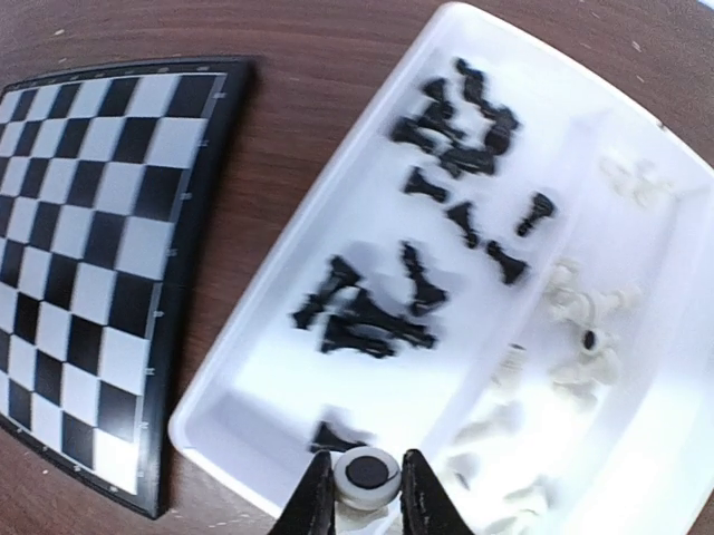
Input: Whether the white divided tray at (257, 400) is to the gripper's right. Format: JSON
Output: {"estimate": false}
Input: What's the straight-line gap from fingertip to the black pawn at (460, 214)? Measure in centimetres. Format: JSON
Output: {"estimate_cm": 13}
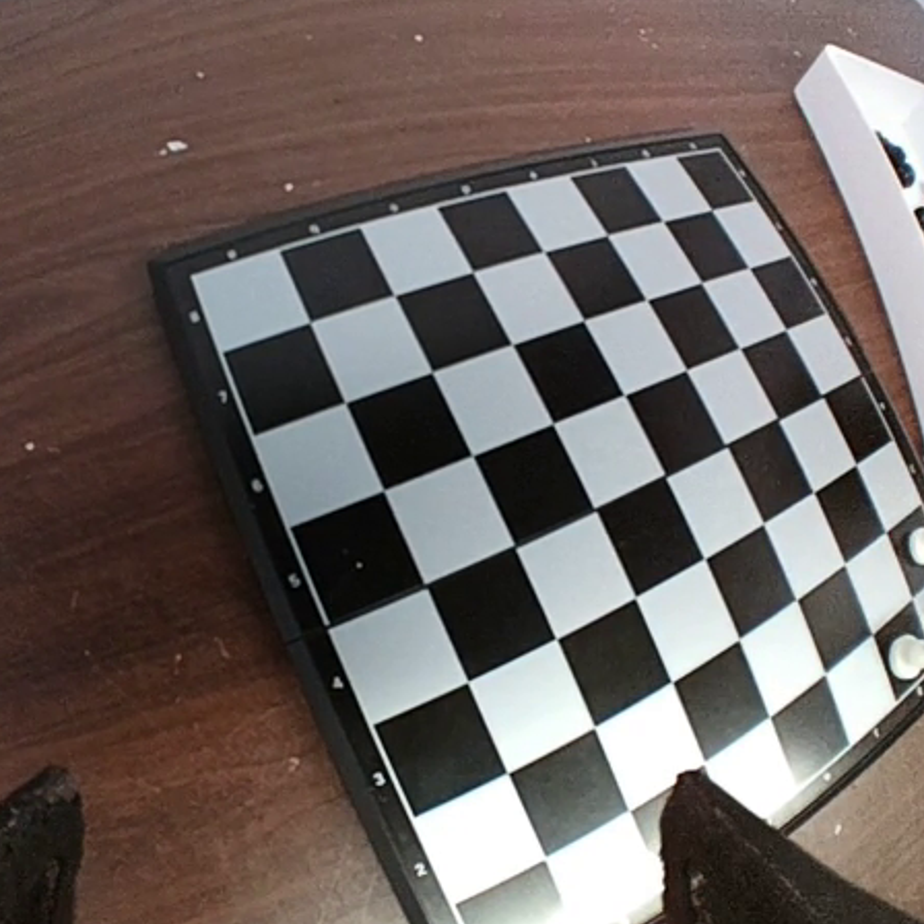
Input: Whether the white pawn at (922, 543) is to the gripper's right. Format: JSON
Output: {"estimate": true}
Input: What's the straight-line gap from fingertip to the board at (570, 471)? Measure in centimetres. Format: JSON
Output: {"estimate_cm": 16}
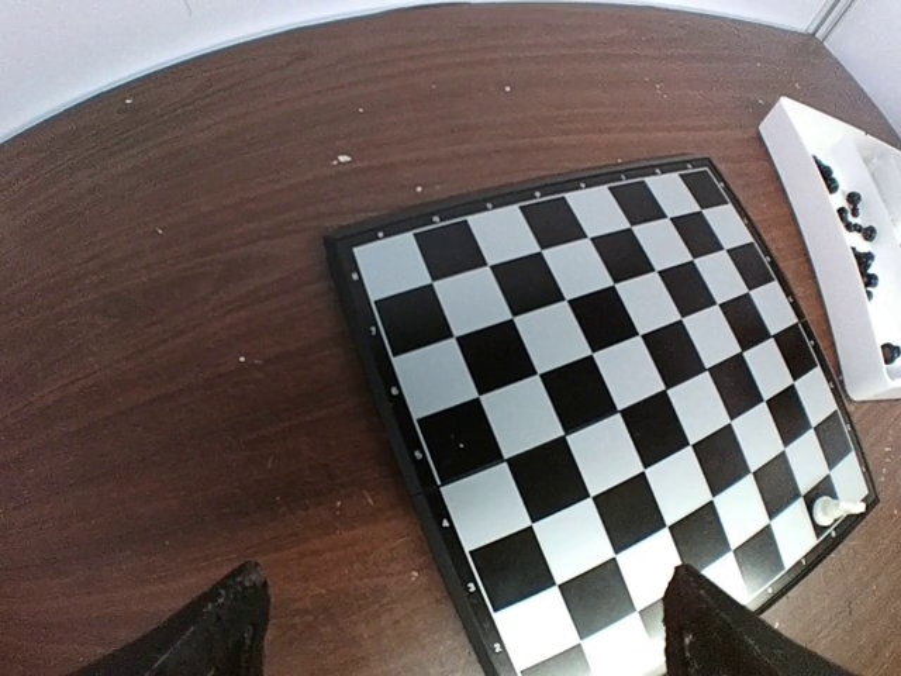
Input: Whether the board at (608, 397) is to the gripper's right. Format: JSON
Output: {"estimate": true}
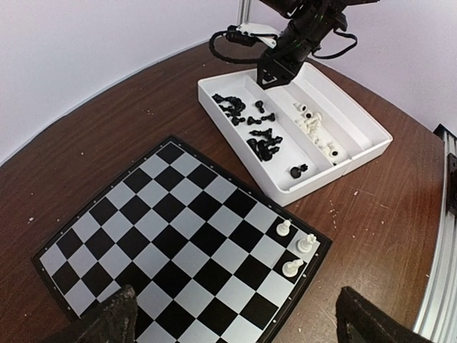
Input: Whether the white pawn at (305, 243) is to the gripper's right. Format: JSON
Output: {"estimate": true}
